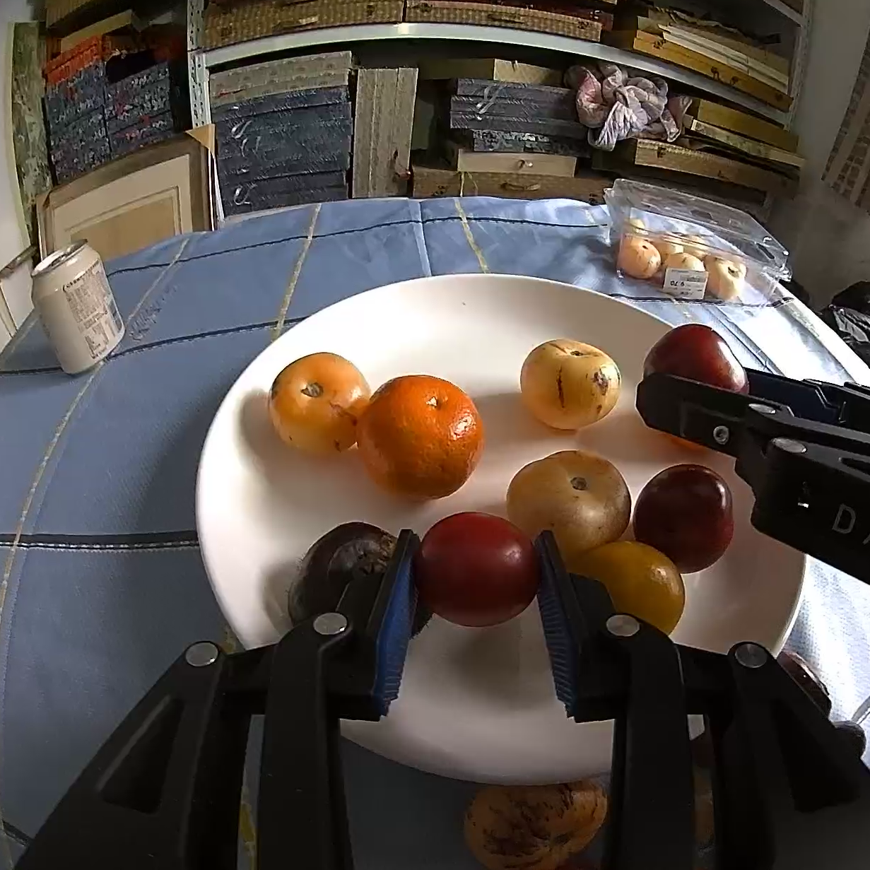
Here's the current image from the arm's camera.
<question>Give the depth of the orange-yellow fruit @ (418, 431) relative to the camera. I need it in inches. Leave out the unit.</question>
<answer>5.8</answer>
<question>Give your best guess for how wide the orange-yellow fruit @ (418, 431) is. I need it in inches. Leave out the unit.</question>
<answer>1.8</answer>
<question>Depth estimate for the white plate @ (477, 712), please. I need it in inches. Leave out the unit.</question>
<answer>4.4</answer>
